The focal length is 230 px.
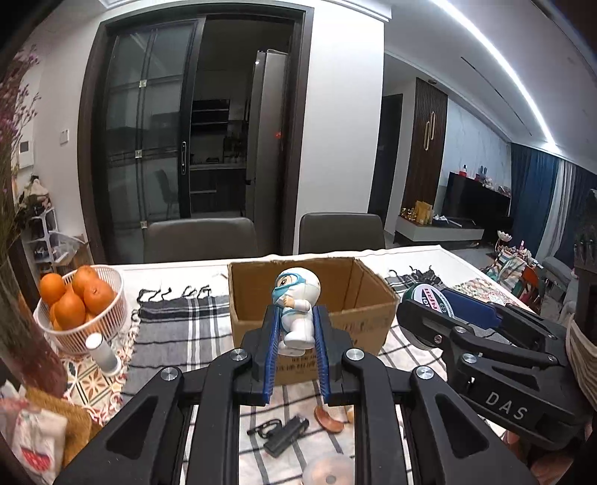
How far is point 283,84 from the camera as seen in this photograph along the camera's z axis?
52.33 inches

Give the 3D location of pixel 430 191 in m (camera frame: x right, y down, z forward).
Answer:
(1.893, -0.879, 2.736)

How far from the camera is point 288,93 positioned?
1.300 m

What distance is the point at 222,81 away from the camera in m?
2.521

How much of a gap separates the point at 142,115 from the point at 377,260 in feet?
5.251

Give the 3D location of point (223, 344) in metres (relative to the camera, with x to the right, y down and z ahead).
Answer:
(-0.133, 0.168, 0.385)

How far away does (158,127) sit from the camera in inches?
43.95

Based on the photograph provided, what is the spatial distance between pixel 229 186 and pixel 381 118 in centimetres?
252.3

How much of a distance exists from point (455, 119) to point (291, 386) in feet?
12.394

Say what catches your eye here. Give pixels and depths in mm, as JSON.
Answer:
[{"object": "open cardboard box", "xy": [367, 294], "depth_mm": 386}]

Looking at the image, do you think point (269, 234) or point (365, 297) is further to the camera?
point (269, 234)

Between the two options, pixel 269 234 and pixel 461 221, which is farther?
pixel 461 221

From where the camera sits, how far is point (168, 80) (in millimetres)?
981

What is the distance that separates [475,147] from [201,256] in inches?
164.24

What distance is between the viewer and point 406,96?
224.2 centimetres

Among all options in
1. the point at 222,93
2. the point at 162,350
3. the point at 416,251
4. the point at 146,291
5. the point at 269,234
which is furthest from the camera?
the point at 222,93

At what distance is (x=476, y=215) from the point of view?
119.35 inches

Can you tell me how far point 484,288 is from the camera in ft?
2.039
